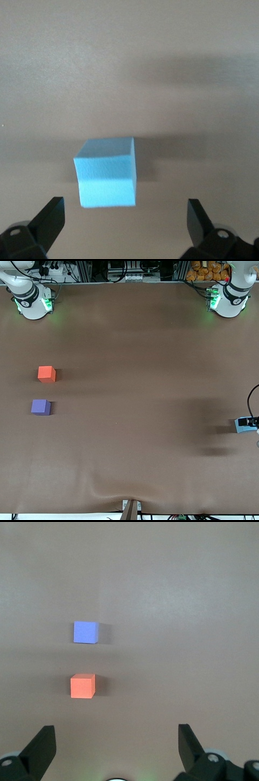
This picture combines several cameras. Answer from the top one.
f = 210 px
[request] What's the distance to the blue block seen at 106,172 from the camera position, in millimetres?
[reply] 213
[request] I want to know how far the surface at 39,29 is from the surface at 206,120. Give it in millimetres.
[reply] 218
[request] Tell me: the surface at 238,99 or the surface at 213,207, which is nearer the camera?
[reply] surface at 238,99
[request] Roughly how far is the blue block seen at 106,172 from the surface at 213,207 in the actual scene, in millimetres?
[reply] 171
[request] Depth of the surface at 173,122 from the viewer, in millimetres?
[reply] 256
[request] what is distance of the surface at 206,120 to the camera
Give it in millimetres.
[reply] 253
